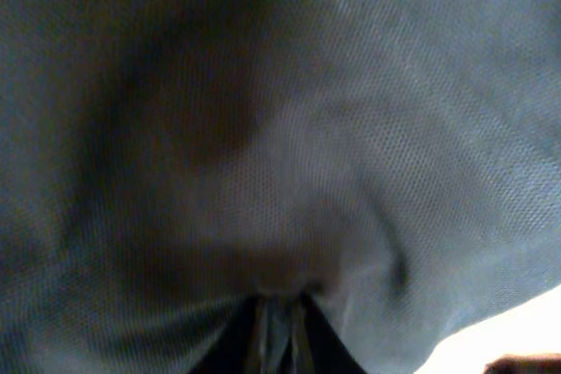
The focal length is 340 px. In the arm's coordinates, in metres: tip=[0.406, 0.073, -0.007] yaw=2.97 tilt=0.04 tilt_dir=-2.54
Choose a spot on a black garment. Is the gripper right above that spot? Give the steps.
Black garment: at (219, 154)
Where the gripper would land: (278, 307)
Offset right in the picture ≈ -0.014 m
Offset up in the picture ≈ 0.044 m
Picture right, in the arm's axes = (cos(yaw), sin(yaw)) = (cos(2.97), sin(2.97)) = (-0.985, 0.171)
Picture up, in the arm's axes = (-sin(yaw), cos(yaw)) = (-0.171, -0.985)
Move = offset right * picture right + offset up * picture up = -0.014 * (-0.985, 0.171) + 0.044 * (-0.171, -0.985) = (0.006, -0.046) m
New position = tip + move = (0.406, 0.073) + (0.006, -0.046) = (0.412, 0.027) m
Length of the move = sqrt(0.006^2 + (-0.046)^2) = 0.046 m
Lined up (within 0.02 m)? 0.046 >= 0.02, so no
